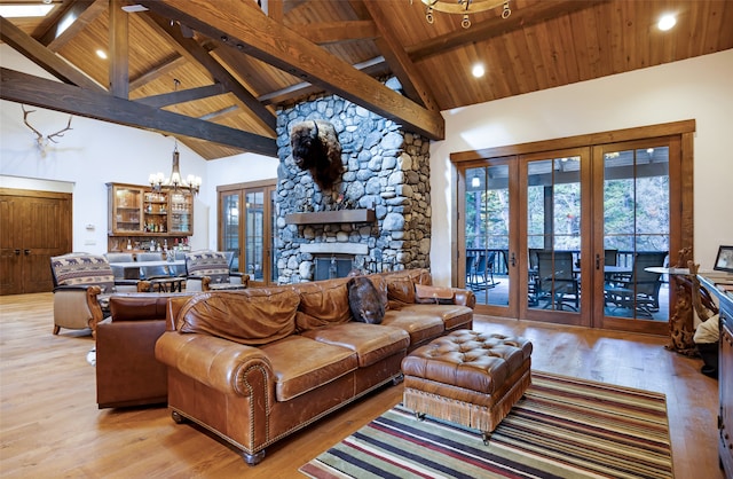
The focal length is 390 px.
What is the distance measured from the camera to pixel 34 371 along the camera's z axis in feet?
11.8

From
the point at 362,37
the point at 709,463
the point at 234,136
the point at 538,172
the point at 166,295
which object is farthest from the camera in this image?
the point at 234,136

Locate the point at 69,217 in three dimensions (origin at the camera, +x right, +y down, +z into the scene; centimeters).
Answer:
(-680, -51, 885)

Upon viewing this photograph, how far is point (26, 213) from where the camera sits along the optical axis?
859cm

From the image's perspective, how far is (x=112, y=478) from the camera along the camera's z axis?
1992 millimetres

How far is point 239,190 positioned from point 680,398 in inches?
363

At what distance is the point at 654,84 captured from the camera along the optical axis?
4.70m

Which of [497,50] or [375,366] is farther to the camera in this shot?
[497,50]

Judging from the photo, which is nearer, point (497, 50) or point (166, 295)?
point (166, 295)

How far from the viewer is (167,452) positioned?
88.3 inches

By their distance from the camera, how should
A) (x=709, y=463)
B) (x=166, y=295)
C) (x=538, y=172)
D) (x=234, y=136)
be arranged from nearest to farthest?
(x=709, y=463)
(x=166, y=295)
(x=538, y=172)
(x=234, y=136)

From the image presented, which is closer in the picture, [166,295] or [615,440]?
[615,440]

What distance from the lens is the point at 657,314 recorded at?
481 centimetres

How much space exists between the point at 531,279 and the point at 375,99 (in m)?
3.37

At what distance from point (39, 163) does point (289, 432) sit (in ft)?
29.5

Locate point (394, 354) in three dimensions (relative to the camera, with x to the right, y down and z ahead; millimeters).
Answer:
(228, 937, 3150)

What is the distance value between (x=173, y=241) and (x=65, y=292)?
561cm

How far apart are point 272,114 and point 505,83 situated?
4.37 m

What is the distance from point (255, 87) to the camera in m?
7.05

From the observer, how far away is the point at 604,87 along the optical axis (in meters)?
5.00

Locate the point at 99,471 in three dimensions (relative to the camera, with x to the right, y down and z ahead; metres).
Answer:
(-1.42, 1.23, 2.05)

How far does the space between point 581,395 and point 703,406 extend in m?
0.81

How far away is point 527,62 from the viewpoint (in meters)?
5.07
